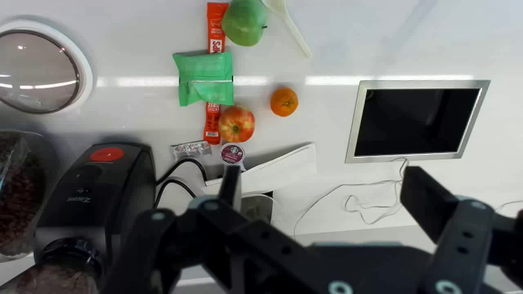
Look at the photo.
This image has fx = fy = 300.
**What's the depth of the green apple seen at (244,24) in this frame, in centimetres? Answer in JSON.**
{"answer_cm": 45.0}

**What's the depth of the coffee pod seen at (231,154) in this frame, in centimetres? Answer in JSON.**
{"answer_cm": 56.2}

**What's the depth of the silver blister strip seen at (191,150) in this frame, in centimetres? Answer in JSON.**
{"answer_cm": 59.4}

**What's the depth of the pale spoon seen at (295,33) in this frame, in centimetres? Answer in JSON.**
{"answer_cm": 51.7}

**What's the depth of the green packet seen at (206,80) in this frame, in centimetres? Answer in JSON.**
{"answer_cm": 51.0}

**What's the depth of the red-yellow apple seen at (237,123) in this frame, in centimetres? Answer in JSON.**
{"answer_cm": 52.9}

